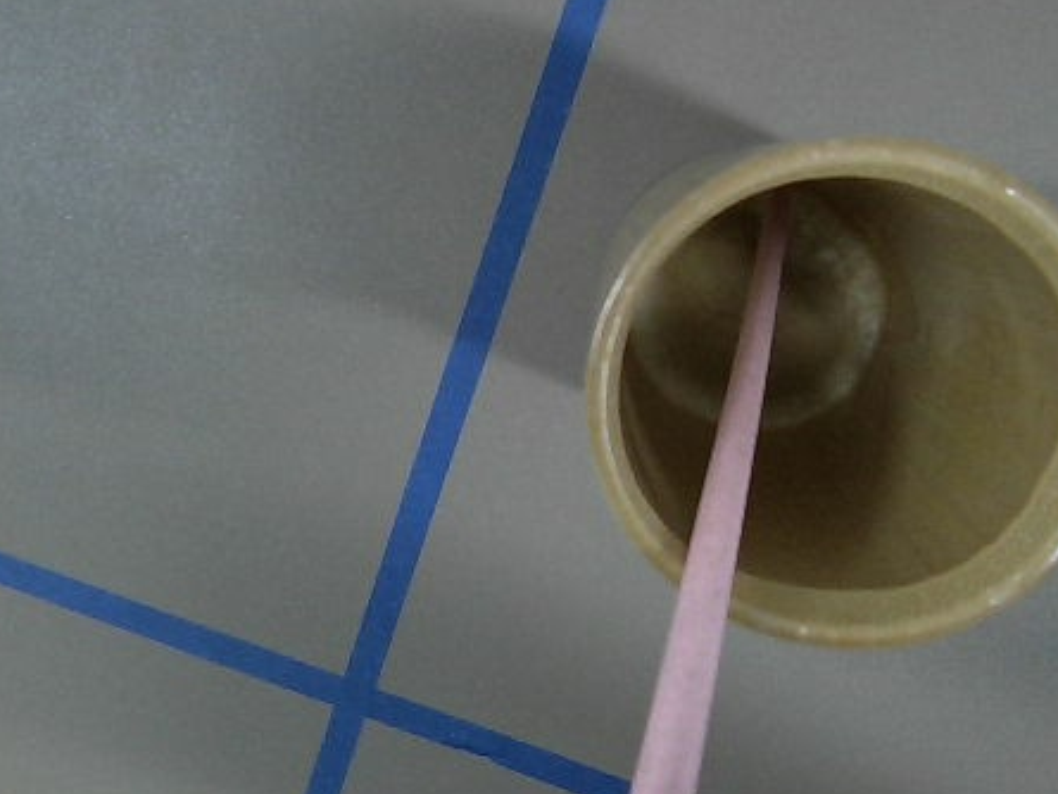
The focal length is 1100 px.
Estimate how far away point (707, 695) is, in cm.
14.8
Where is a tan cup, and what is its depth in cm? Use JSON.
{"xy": [945, 412], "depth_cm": 22.6}
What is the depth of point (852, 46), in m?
0.279
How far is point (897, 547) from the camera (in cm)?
19.6
